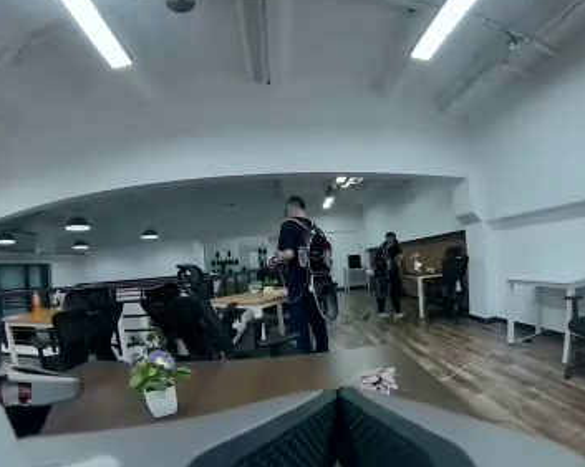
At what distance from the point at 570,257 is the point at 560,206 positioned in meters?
0.53

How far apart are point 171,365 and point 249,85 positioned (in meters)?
3.28

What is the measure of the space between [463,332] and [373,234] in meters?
3.11

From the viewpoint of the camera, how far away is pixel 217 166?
2877 mm

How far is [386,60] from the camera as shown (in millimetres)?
2536

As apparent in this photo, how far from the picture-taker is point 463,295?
118.03 inches

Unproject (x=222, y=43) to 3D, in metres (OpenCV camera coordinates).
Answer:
(-0.814, -2.052, 2.452)

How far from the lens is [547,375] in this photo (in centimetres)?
110.7

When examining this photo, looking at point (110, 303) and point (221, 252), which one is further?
point (221, 252)

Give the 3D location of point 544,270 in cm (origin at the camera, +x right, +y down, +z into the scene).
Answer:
(268.3, 32.8, 184.7)

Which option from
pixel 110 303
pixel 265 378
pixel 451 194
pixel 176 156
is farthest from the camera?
pixel 451 194

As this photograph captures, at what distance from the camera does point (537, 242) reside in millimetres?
1957

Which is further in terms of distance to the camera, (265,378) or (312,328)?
(312,328)

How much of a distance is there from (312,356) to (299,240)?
145.9 cm

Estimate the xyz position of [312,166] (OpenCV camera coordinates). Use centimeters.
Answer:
(21.7, -77.7, 287.6)

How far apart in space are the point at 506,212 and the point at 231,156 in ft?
10.90

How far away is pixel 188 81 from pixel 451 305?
4.97 m

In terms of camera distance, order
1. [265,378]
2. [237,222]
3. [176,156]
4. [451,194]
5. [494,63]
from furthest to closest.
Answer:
[237,222] → [451,194] → [176,156] → [494,63] → [265,378]

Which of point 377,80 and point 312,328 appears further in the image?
point 377,80

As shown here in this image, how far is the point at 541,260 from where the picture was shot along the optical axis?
1.90 meters

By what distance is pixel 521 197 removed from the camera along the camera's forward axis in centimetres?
210.3

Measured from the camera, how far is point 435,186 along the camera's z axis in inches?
151.69

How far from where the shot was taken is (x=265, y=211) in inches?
206.71
